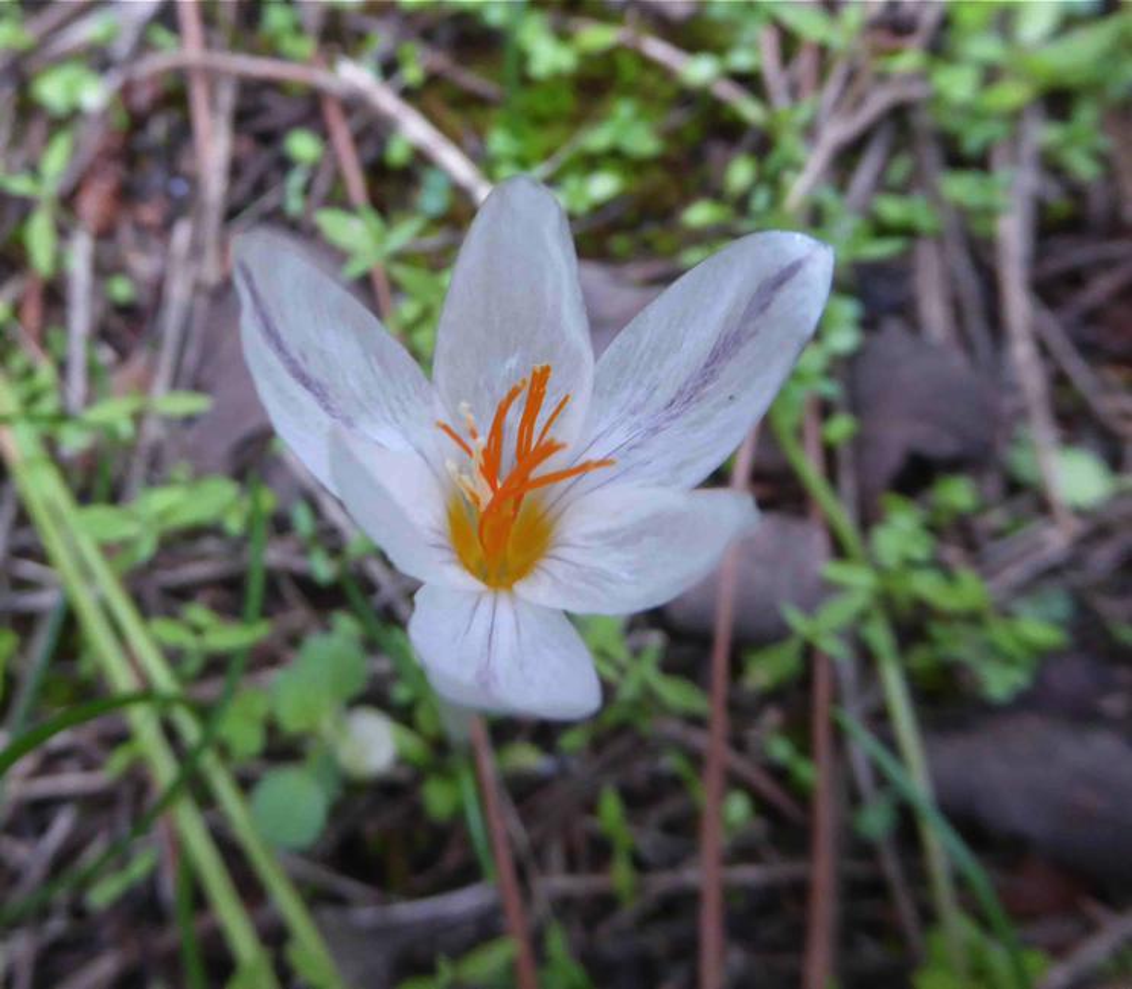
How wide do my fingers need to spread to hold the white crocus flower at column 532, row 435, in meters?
0.040 meters
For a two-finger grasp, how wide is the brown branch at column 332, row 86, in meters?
0.003 meters
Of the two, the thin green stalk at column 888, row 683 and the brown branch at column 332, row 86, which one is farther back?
the brown branch
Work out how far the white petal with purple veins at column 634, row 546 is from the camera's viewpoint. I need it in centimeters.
11.9 centimeters
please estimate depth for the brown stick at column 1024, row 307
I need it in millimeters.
173 millimeters
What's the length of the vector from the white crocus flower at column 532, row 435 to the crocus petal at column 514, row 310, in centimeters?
1.0 centimeters
